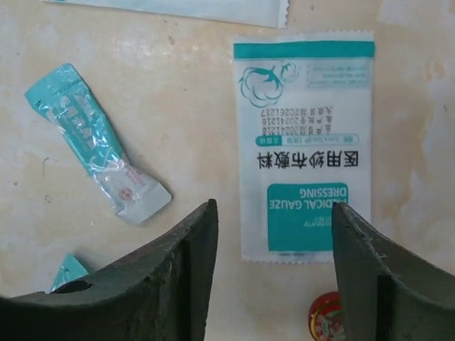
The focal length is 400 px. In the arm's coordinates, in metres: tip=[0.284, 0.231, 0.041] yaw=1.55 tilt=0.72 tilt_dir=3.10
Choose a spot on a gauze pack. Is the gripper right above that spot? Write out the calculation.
Gauze pack: pixel (303, 149)
Going straight down, the gripper lands at: (273, 196)
Offset right in the picture ≈ 0.013 m
Offset up in the picture ≈ 0.022 m
Picture right, in the arm's axes = (cos(yaw), sin(yaw)) = (cos(1.55), sin(1.55)) = (0.021, 1.000)
Picture up, in the arm's axes = (-sin(yaw), cos(yaw)) = (-1.000, 0.021)
Move = offset right * picture right + offset up * picture up = 0.013 * (0.021, 1.000) + 0.022 * (-1.000, 0.021) = (-0.022, 0.013) m
Goal = tip + move = (0.284, 0.231) + (-0.022, 0.013) = (0.262, 0.244) m
Distance to move = sqrt((-0.022)^2 + 0.013^2) = 0.026 m
Lined up (within 0.02 m)? 0.026 >= 0.02, so no
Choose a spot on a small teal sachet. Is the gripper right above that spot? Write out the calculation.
Small teal sachet: pixel (93, 144)
Going straight down, the gripper lands at: (273, 196)
Offset right in the picture ≈ -0.078 m
Offset up in the picture ≈ 0.023 m
Picture right, in the arm's axes = (cos(yaw), sin(yaw)) = (cos(1.55), sin(1.55)) = (0.021, 1.000)
Picture up, in the arm's axes = (-sin(yaw), cos(yaw)) = (-1.000, 0.021)
Move = offset right * picture right + offset up * picture up = -0.078 * (0.021, 1.000) + 0.023 * (-1.000, 0.021) = (-0.025, -0.078) m
Goal = tip + move = (0.284, 0.231) + (-0.025, -0.078) = (0.259, 0.153) m
Distance to move = sqrt((-0.025)^2 + (-0.078)^2) = 0.082 m
Lined up (within 0.02 m)? 0.082 >= 0.02, so no
